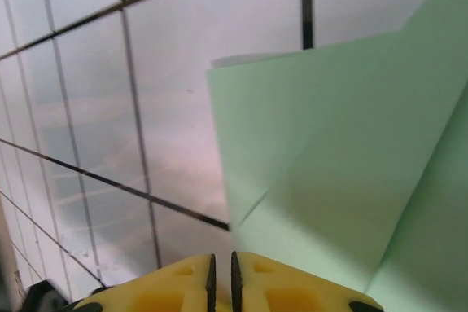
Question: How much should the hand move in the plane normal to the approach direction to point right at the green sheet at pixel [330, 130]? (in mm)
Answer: 31 mm to the right / 36 mm up

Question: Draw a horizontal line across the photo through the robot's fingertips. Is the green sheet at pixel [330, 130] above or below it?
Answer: above

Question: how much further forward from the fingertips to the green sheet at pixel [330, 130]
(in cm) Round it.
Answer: 2 cm

